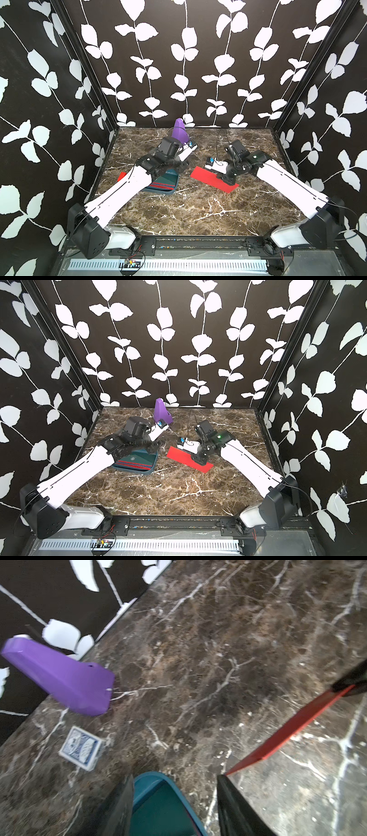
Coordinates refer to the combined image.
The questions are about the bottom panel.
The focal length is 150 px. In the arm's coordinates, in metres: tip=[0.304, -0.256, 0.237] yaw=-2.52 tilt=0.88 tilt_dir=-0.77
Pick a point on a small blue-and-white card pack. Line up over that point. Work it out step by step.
Small blue-and-white card pack: pixel (82, 747)
Spot straight below the gripper: (196, 768)
Error right in the image ≈ -0.250 m
Error up in the image ≈ 0.040 m
Image right, in the arm's axes = (cos(yaw), sin(yaw)) = (cos(-2.52), sin(-2.52)) = (-0.813, -0.582)
Image up, in the arm's axes = (-sin(yaw), cos(yaw)) = (0.582, -0.813)
Move = error right × image right + error up × image up = -0.250 × (-0.813, -0.582) + 0.040 × (0.582, -0.813) = (0.227, 0.113) m
New position = tip + move = (0.304, -0.256) + (0.227, 0.113) = (0.531, -0.143) m
Distance to move = √(0.227² + 0.113²) = 0.254 m
Lined up before moving (within 0.02 m)? 0.254 ≥ 0.02, so no
